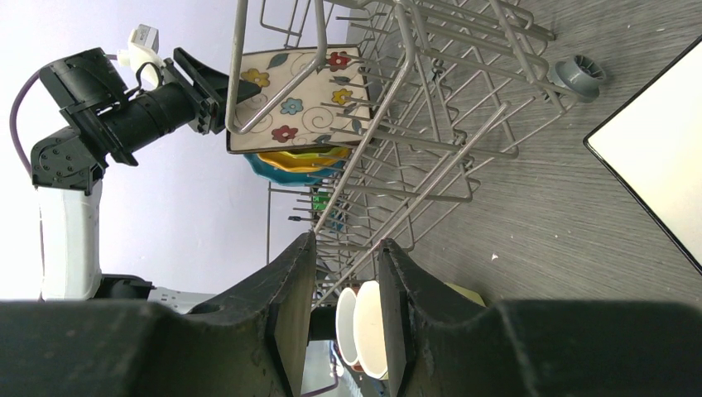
[request] What depth does the camera see the surface at (200, 55) at (cm)?
[reply] 79.5 cm
[request] Judge whether the surface at (194, 163) lies more than 200 cm away from the camera.
[reply] No
[request] What's nearer the camera in this picture, the surface at (637, 244) or the surface at (88, 38)?
[reply] The surface at (637, 244)
